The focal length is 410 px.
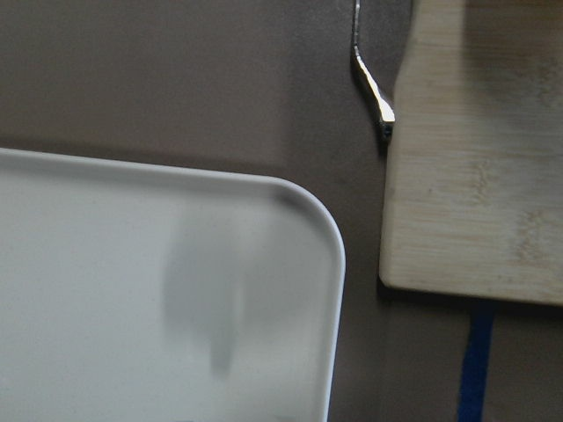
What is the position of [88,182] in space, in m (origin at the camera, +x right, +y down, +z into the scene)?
(-0.089, -0.012, 0.187)

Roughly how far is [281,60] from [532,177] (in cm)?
10.8

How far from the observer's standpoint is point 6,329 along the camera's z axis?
0.636 ft

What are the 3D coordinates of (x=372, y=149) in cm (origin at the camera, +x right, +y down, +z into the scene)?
(3.7, -2.5, 16.8)

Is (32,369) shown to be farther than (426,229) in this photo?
Yes

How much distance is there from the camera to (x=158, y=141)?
182 millimetres

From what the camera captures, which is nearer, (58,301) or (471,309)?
(471,309)

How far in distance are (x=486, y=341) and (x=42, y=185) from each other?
8.11 inches

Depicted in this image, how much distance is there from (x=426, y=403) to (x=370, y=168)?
100 millimetres

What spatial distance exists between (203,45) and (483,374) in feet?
0.593

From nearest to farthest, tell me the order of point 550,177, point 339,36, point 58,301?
point 550,177 < point 339,36 < point 58,301

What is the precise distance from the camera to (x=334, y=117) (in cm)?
17.0

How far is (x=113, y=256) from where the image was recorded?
0.185 m

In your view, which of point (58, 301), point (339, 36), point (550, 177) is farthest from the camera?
point (58, 301)

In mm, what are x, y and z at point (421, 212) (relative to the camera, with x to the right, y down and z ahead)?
(53, 1, 155)

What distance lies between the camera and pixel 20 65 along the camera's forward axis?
0.624ft

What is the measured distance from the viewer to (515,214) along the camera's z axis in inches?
5.90

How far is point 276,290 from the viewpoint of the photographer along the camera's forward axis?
175 millimetres

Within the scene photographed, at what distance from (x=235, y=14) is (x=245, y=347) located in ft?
0.475

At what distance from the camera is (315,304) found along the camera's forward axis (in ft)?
0.567

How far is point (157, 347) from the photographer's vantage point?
0.183 metres

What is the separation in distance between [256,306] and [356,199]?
63 mm

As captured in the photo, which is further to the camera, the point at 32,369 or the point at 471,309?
the point at 32,369
